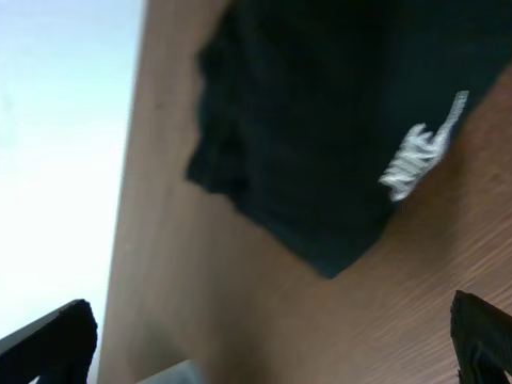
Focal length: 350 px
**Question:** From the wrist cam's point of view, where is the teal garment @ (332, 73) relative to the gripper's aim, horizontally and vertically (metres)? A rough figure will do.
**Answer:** Adjust 0.03 meters to the right and 0.06 meters up.

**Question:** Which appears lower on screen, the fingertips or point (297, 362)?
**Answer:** In the shot, point (297, 362) appears lower than the fingertips.

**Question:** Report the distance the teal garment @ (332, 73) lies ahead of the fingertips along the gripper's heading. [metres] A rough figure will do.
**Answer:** 0.08 meters ahead.

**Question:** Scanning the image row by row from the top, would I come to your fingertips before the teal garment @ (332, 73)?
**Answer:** No.

